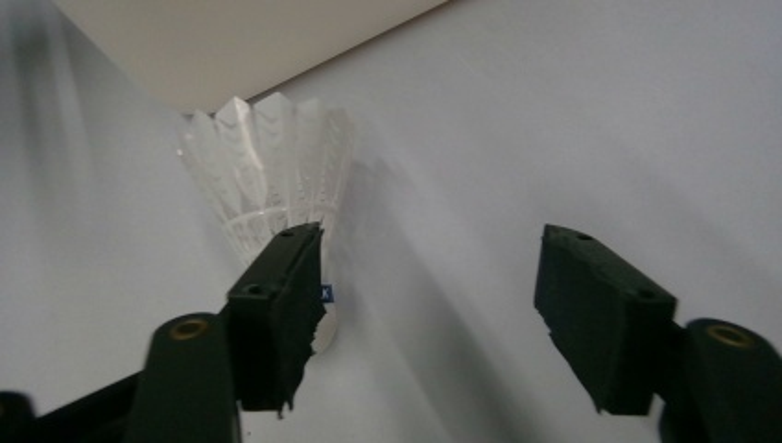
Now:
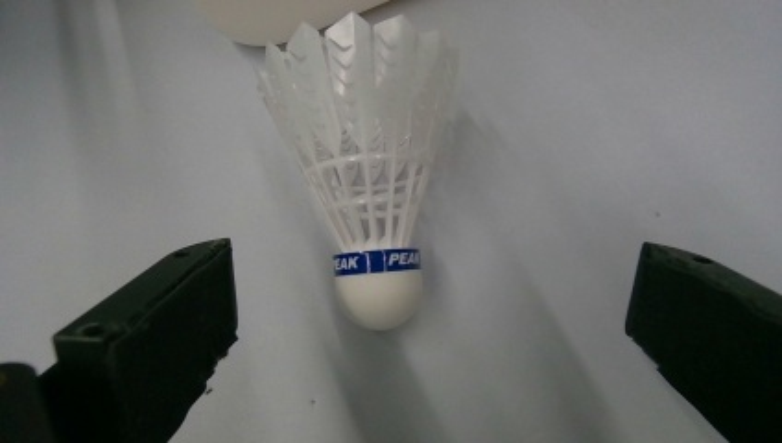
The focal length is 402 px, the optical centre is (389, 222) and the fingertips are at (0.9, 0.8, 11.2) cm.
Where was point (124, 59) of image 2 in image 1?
[82, 135]
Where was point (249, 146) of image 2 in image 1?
[193, 205]
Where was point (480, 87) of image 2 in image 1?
[393, 136]
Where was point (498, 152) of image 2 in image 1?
[410, 191]
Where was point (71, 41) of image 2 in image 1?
[34, 121]
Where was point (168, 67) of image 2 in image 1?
[122, 139]
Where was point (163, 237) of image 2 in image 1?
[116, 293]
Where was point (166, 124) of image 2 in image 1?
[120, 190]
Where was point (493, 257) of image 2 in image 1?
[406, 285]
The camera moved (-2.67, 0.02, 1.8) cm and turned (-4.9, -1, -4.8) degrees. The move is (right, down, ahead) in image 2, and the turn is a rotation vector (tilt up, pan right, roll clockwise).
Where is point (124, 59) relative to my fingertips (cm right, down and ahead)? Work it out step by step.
Same point in image 1: (82, 135)
Lens distortion: small
Without the rotation = (82, 135) rotated by (4.9, 1, 4.8) degrees = (95, 74)
Disparity in x = 95 - 124 = -29 px
Pixels from centre = 95 - 389 = -294 px
Depth = (focal length * move right - pixels from centre * move ahead) / disparity = (402 * (-2.67) - (-294) * 1.8) / (-29) = (-1073.34 - (-529.2)) / (-29) = -544.14 / (-29) = 18.8 cm
Right of the camera: about -12.6 cm
Down from the camera: about -7.7 cm
From the fingertips = (right, down, depth) - fingertips = (-12.6, -7.7, 18.8) - (0.9, 0.8, 11.2) = (-13.5, -8.5, 7.6) cm
Between the fingers? no
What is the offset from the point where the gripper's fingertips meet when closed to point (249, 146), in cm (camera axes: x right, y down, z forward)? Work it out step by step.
Same point in image 1: (193, 205)
Lens distortion: small
Without the rotation = (193, 205) rotated by (4.9, 1, 4.8) degrees = (203, 155)
Disparity in x = 203 - 249 = -46 px
Pixels from centre = 203 - 389 = -186 px
Depth = (focal length * move right - pixels from centre * move ahead) / disparity = (402 * (-2.67) - (-186) * 1.8) / (-46) = (-1073.34 - (-334.8)) / (-46) = -738.54 / (-46) = 16.1 cm
Right of the camera = (x - centre x) * depth / focal length = (249 - 389) * 16.1 / 402 = -5.6 cm
Down from the camera = (y - centre y) * depth / focal length = (146 - 222) * 16.1 / 402 = -3.0 cm
From the fingertips = (right, down, depth) - fingertips = (-5.6, -3.0, 16.1) - (0.9, 0.8, 11.2) = (-6.5, -3.8, 4.9) cm
Between the fingers? no
